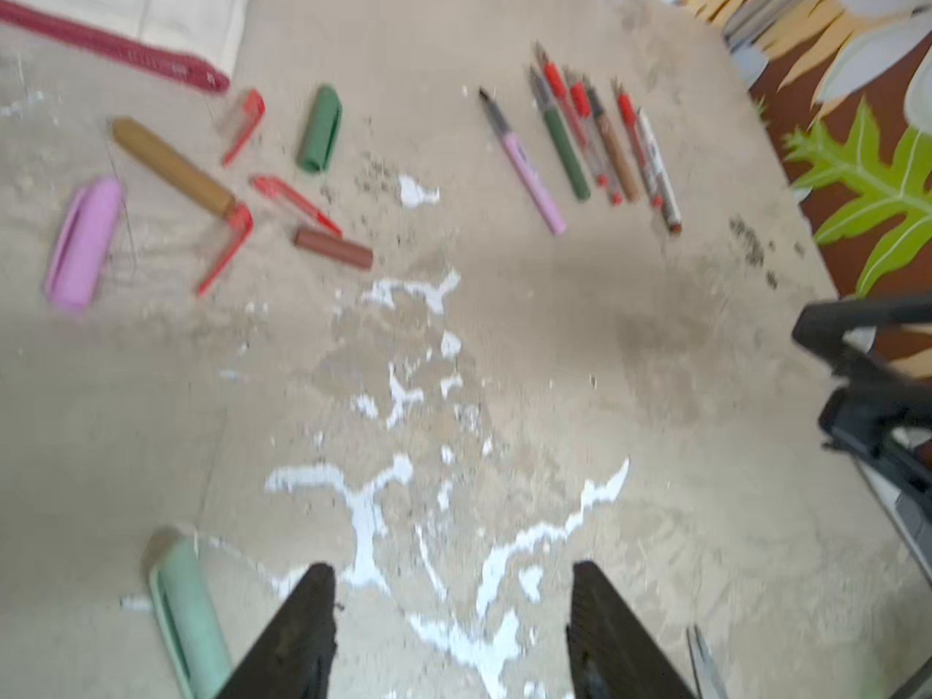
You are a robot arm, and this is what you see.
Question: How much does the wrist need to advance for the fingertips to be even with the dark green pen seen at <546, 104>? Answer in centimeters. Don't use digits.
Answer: thirty-eight centimetres

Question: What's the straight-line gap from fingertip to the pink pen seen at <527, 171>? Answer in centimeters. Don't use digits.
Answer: thirty-two centimetres

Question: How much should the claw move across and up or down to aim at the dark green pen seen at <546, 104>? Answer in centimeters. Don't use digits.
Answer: right eight centimetres and up five centimetres

